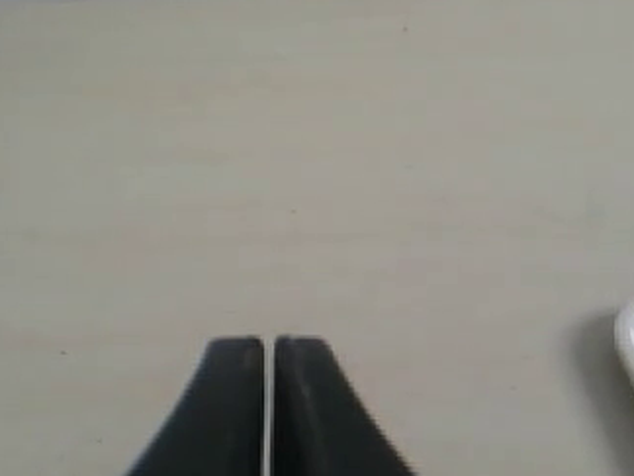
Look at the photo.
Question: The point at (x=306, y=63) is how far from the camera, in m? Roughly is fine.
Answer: Maybe 0.56 m.

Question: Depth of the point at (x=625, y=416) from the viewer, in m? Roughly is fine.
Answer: It's roughly 0.35 m from the lens.

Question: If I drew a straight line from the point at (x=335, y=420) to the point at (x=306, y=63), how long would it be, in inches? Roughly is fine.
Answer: ~19 in

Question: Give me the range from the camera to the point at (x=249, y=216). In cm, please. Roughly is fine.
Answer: Somewhere near 44 cm.

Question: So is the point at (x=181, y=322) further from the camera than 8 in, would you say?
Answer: yes

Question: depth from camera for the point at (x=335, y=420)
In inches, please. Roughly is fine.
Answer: 4 in or so.

